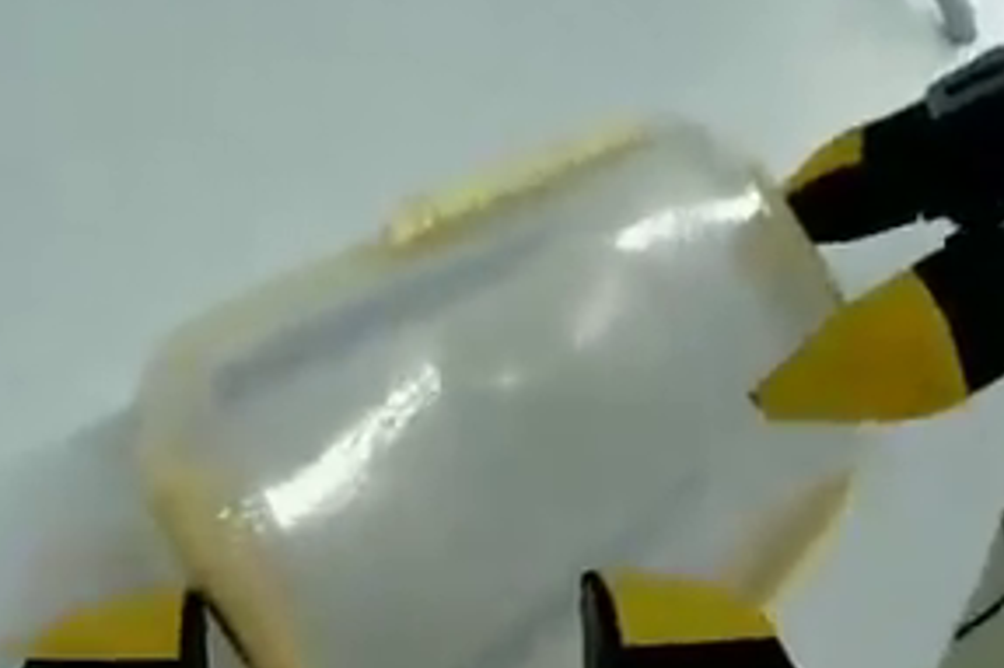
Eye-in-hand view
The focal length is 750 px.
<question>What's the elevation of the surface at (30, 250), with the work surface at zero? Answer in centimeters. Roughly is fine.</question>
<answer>0</answer>
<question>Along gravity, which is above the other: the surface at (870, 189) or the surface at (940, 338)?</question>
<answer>surface at (940, 338)</answer>
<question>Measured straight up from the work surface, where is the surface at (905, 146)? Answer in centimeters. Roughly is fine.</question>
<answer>11</answer>
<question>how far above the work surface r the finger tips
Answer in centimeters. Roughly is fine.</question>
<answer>7</answer>
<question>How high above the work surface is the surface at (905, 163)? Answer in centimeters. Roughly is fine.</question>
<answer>11</answer>
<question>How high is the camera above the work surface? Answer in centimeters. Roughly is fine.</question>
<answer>19</answer>
